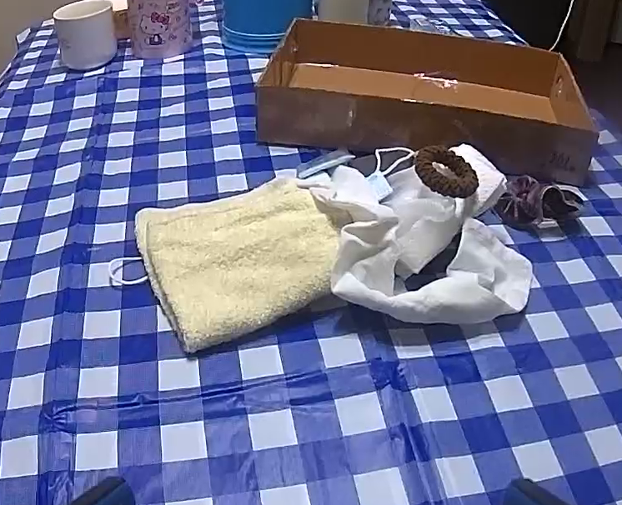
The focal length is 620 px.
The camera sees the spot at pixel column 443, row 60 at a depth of 748 millimetres.
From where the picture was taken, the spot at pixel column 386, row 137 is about 599 millimetres away.
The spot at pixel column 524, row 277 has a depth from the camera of 481 millimetres.
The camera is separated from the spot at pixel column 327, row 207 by 458 millimetres.
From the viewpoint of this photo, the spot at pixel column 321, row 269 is 433 millimetres away.
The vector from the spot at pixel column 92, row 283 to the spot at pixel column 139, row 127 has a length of 249 millimetres.
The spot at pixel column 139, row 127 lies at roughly 658 millimetres from the camera.
